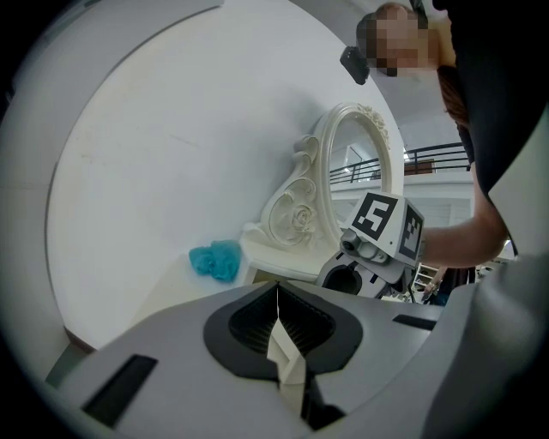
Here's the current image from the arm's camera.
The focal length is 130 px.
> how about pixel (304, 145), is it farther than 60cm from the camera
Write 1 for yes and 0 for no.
0
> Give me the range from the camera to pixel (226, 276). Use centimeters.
23.0cm
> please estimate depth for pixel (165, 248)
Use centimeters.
24.4cm
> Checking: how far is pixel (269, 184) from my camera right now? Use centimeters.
33.9cm
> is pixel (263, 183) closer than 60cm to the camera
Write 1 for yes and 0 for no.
1
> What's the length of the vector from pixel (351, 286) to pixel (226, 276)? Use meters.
0.216m
